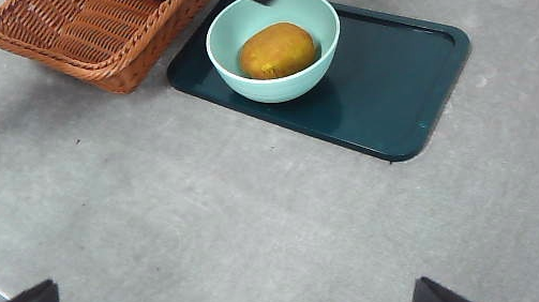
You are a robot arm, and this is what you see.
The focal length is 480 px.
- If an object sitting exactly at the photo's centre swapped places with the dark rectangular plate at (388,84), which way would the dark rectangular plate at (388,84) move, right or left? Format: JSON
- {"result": "left"}
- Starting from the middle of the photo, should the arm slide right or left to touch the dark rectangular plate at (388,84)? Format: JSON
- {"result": "right"}
